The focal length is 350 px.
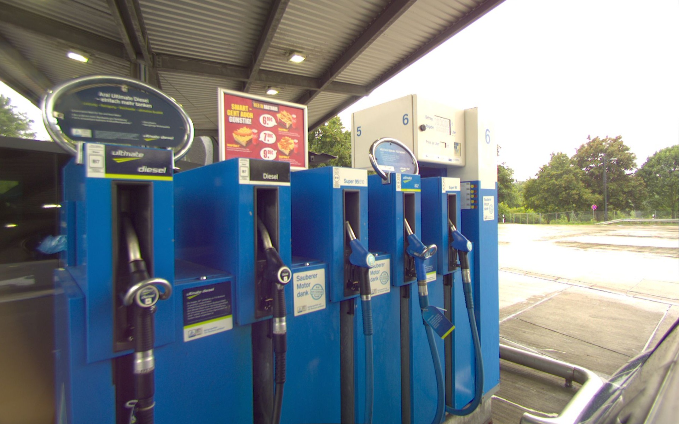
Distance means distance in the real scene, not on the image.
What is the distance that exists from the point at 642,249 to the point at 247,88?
57.0ft

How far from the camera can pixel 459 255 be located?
11188 millimetres

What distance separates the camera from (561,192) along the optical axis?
4891 centimetres

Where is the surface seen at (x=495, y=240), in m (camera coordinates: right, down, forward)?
(7.83, 1.55, 17.14)

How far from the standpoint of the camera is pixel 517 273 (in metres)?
8.35

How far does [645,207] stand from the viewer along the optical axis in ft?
157

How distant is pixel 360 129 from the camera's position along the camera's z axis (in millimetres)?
2230

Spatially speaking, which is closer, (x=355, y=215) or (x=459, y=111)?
(x=355, y=215)

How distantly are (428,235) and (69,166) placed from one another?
19.6m

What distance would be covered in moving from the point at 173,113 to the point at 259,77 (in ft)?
1.82

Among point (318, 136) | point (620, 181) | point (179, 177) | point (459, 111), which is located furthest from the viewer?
point (620, 181)

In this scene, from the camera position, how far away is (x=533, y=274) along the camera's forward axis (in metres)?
8.27

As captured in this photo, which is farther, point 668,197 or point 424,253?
point 668,197

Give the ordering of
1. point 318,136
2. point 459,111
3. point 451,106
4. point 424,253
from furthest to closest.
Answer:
point 424,253
point 459,111
point 451,106
point 318,136

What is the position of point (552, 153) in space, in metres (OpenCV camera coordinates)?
(33.27, -8.02, 53.72)

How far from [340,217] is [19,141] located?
175 centimetres

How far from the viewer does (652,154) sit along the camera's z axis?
50.9 metres

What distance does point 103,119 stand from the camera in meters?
13.8

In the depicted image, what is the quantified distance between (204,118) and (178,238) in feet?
4.65

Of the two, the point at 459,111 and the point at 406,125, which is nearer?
the point at 406,125

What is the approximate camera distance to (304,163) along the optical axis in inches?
64.6

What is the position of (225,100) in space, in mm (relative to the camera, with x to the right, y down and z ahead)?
(-449, -424, 1435)

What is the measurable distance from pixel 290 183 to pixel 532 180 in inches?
2438
